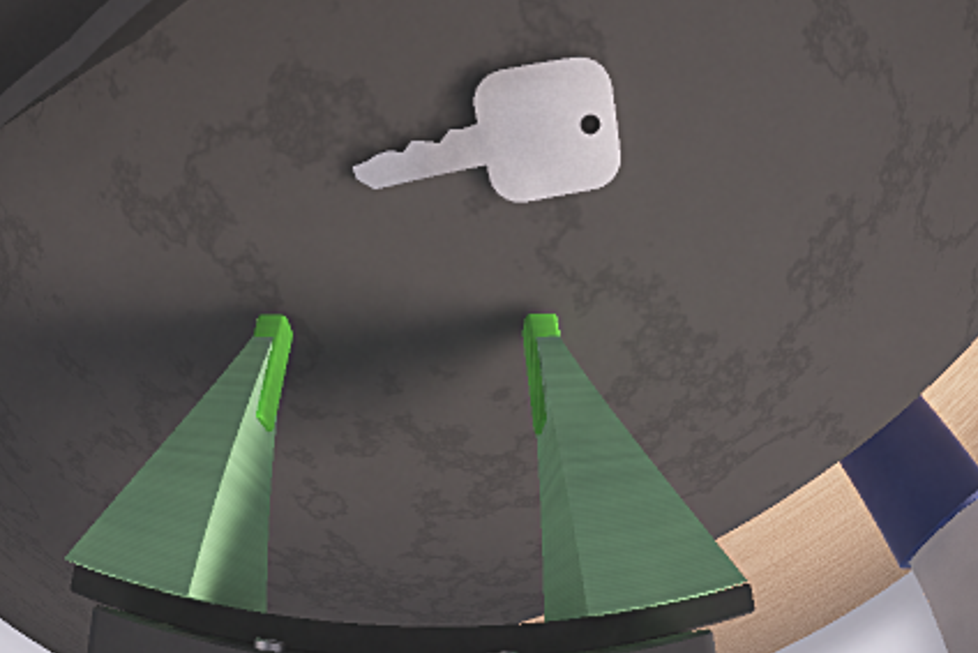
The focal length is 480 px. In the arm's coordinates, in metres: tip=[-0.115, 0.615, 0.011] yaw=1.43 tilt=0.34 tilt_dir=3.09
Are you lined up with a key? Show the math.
Key: at (522, 134)
Spot straight below the gripper: (405, 318)
Offset right in the picture ≈ 0.024 m
Offset up in the picture ≈ 0.043 m
Picture right, in the arm's axes = (cos(yaw), sin(yaw)) = (cos(1.43), sin(1.43)) = (0.140, 0.990)
Picture up, in the arm's axes = (-sin(yaw), cos(yaw)) = (-0.990, 0.140)
Move = offset right × picture right + offset up × picture up = 0.024 × (0.140, 0.990) + 0.043 × (-0.990, 0.140) = (-0.039, 0.030) m
Target = tip + move = (-0.115, 0.615) + (-0.039, 0.030) = (-0.154, 0.645) m
Length of the move = √((-0.039)² + 0.030²) = 0.049 m
Lined up (within 0.02 m)? 0.049 ≥ 0.02, so no
